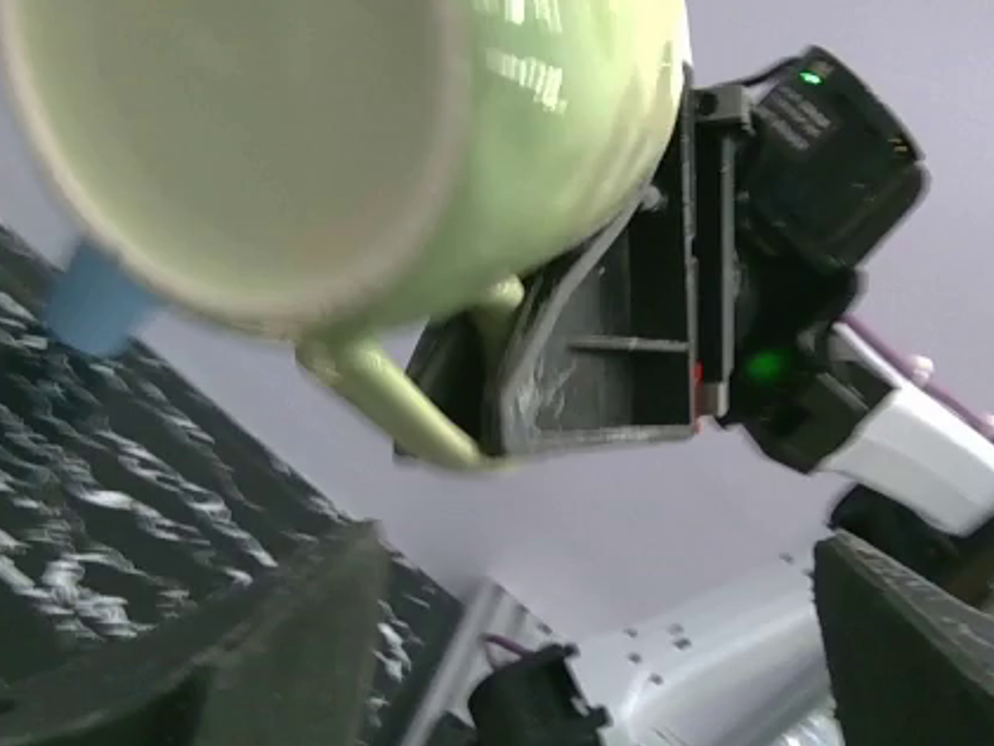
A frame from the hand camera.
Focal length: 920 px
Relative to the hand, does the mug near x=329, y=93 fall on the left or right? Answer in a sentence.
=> Relative to my fingers, the mug near x=329, y=93 is on my left.
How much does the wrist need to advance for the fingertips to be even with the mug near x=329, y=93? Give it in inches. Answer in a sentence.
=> Along where the gripper points, the separation between its tips and the mug near x=329, y=93 is 1.1 inches.
